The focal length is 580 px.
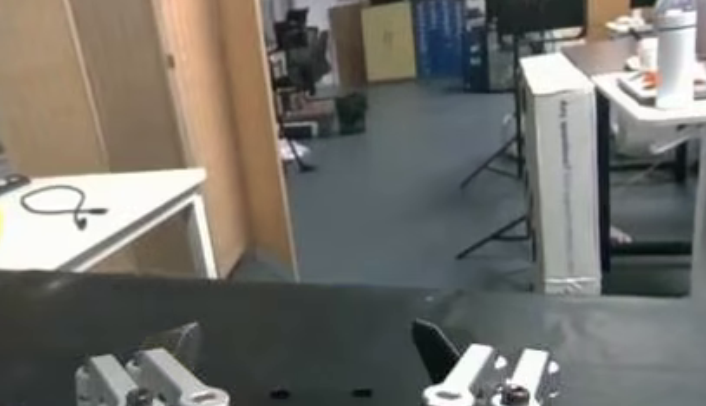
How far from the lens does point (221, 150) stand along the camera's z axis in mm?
2361

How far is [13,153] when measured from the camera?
2.38 m

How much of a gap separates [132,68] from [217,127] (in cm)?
41.5

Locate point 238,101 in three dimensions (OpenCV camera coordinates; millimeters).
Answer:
(-490, -432, 2405)

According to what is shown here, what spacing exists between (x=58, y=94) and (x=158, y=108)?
1.759ft

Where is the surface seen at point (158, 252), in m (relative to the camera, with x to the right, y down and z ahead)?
(-0.813, 0.206, 2.324)

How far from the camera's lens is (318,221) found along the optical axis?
125.37 inches

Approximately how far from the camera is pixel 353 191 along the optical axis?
11.748 ft

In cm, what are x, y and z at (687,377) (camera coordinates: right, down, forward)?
(26.3, 13.8, 48.9)

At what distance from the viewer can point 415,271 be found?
2450mm

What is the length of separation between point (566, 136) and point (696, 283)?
20.92 inches

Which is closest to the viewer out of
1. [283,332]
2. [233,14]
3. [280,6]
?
[283,332]

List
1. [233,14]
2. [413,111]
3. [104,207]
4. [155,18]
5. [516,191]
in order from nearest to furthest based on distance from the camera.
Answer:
[104,207], [155,18], [233,14], [516,191], [413,111]

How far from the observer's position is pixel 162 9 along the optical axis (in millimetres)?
1947

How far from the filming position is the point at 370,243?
279.6 cm

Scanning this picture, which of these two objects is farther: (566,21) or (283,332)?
(566,21)

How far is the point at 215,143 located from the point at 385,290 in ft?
5.84

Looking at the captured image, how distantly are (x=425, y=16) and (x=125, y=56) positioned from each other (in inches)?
214.86

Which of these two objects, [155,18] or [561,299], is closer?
[561,299]

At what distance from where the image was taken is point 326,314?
637 millimetres

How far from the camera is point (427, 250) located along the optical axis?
2.63 m

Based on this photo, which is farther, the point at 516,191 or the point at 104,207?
the point at 516,191

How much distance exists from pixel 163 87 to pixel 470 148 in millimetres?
2605
